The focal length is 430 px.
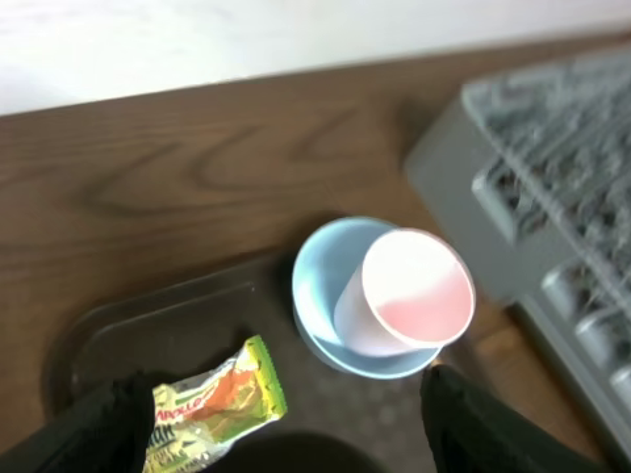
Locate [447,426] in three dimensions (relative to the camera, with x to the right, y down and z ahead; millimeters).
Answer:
(25, 37, 84)

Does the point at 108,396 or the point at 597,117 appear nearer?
the point at 108,396

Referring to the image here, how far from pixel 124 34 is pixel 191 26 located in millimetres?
57

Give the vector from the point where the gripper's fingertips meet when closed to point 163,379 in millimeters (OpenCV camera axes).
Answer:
(-96, 64, 189)

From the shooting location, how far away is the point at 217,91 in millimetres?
422

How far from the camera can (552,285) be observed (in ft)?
1.116

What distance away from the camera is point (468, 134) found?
0.363 metres

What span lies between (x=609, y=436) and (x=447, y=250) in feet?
0.676

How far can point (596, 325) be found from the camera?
327 millimetres

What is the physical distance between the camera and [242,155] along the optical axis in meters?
0.393

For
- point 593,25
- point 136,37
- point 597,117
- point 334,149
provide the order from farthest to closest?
point 593,25, point 597,117, point 334,149, point 136,37

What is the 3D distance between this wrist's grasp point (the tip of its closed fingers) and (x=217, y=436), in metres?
0.197

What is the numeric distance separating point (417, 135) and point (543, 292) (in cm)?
20.7

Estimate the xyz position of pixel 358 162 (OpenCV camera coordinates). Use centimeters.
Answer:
(4.1, -7.3, 42.6)

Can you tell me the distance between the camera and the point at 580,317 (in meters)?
0.331

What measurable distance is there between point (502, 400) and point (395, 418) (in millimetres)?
95

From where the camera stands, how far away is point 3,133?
338 mm

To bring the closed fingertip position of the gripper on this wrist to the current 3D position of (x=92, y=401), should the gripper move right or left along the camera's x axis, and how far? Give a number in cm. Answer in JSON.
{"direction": "left", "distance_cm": 3.1}

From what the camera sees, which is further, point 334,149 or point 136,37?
point 334,149

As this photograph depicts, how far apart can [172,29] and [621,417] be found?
0.462 metres

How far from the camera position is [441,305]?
27.9 cm

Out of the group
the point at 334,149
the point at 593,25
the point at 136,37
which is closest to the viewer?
the point at 136,37

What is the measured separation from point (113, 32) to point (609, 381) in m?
0.463

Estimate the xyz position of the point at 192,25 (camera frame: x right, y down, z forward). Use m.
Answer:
(-0.107, -0.183, 0.361)

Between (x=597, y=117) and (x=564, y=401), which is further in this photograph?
(x=597, y=117)

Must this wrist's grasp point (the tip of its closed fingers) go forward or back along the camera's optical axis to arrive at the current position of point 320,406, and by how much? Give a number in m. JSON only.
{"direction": "forward", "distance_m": 0.210}

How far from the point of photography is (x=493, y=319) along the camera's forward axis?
0.379 m
